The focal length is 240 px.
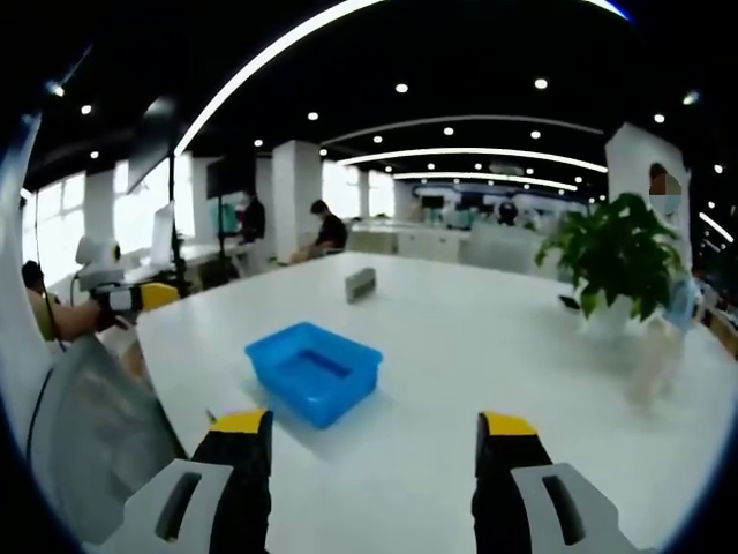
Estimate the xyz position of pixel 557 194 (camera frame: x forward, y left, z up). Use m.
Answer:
(3.776, -3.954, 2.137)

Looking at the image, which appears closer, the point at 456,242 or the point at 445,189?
the point at 456,242

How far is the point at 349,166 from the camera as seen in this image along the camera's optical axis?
535.3cm

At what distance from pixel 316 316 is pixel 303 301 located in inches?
4.33

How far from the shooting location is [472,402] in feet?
0.931

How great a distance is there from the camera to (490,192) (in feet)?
15.058

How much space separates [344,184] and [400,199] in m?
1.415

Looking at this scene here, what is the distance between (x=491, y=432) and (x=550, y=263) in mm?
2342

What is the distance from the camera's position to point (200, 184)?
3108 mm

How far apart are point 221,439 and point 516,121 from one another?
171.20 inches

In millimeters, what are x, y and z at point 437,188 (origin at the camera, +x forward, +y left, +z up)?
(5160, -1519, 2460)

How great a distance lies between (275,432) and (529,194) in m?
5.684

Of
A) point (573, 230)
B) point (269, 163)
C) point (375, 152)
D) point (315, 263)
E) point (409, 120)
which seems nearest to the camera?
point (573, 230)

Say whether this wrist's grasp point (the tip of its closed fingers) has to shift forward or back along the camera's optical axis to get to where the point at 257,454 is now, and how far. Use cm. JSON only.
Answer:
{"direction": "back", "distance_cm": 3.0}

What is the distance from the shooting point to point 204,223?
338.2 cm

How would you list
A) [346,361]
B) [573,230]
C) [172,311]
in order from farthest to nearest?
[172,311] → [573,230] → [346,361]

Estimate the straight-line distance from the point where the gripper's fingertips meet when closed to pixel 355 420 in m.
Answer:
0.167

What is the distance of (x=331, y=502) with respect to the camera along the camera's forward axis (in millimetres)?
158

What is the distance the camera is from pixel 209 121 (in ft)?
7.604

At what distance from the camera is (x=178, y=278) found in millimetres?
789

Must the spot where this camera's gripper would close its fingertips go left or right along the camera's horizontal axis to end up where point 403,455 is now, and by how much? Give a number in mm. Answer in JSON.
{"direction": "right", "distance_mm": 28}

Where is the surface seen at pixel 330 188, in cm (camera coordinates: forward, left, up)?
(507.8, 94.1, 238.0)

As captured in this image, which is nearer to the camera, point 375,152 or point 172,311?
point 172,311

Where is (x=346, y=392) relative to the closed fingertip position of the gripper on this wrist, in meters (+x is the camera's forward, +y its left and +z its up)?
(0.136, 0.033, -0.050)

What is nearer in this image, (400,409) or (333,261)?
(400,409)

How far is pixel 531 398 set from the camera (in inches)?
10.61

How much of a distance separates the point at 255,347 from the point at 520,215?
219.63 inches
